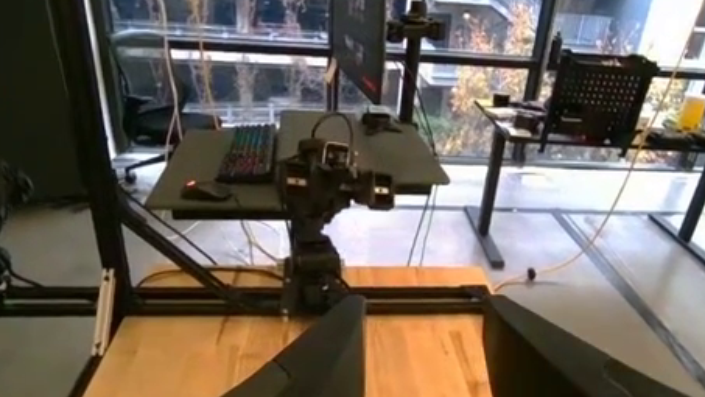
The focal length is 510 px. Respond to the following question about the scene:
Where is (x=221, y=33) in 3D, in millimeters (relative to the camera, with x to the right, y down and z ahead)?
(-874, -1106, 3545)

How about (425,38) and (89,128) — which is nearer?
(89,128)

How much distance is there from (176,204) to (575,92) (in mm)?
2015

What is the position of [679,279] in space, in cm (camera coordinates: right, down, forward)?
(190.9, 47.1, 281.2)

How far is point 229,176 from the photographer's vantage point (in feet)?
4.755

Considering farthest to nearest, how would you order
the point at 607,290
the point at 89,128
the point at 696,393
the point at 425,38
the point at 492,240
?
1. the point at 492,240
2. the point at 607,290
3. the point at 696,393
4. the point at 425,38
5. the point at 89,128

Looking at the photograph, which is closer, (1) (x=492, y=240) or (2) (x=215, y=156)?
(2) (x=215, y=156)

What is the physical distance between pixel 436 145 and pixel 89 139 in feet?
12.057

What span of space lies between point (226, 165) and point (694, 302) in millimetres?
2564

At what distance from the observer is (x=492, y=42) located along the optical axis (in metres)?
4.073

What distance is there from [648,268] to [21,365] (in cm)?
320.0

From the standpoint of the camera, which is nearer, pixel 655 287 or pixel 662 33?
pixel 655 287

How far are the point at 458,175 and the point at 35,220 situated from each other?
2.908 m

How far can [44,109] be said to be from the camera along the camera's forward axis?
2922 millimetres

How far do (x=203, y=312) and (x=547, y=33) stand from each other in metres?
3.865

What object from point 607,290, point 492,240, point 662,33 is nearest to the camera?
point 607,290

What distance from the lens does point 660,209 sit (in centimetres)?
369.8

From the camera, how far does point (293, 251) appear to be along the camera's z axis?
1006mm

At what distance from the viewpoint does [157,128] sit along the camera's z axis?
11.663ft

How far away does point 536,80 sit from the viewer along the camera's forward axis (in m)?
4.176

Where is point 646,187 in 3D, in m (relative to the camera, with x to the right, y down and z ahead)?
(2.447, -0.091, 4.073)

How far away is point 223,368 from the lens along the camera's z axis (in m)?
0.879

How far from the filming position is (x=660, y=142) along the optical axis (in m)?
2.628
